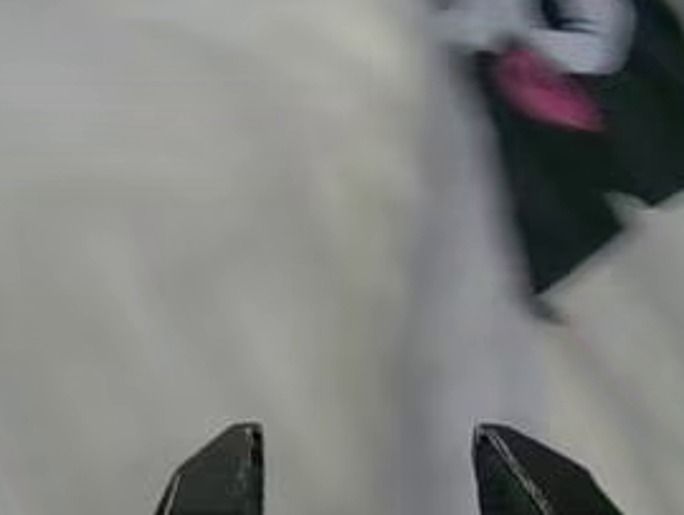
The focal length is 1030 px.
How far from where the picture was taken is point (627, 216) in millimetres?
361

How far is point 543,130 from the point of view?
37.5 centimetres

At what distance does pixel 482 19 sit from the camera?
1.347 ft

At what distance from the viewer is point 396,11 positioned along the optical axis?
0.812 feet

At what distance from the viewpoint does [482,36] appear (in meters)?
0.40

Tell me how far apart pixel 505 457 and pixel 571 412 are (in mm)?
192

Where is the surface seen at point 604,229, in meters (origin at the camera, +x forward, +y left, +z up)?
(0.352, -0.087, 0.009)

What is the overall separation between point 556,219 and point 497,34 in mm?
97

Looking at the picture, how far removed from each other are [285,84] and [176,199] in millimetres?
50

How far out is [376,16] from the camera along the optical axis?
243 millimetres

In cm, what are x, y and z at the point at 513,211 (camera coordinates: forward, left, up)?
(33.9, -5.5, 1.4)

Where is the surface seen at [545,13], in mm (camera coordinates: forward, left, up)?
(430, -82, 98)

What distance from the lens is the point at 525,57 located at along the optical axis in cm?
40.4

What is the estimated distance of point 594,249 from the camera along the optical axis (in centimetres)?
34.3

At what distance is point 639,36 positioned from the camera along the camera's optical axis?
16.98 inches
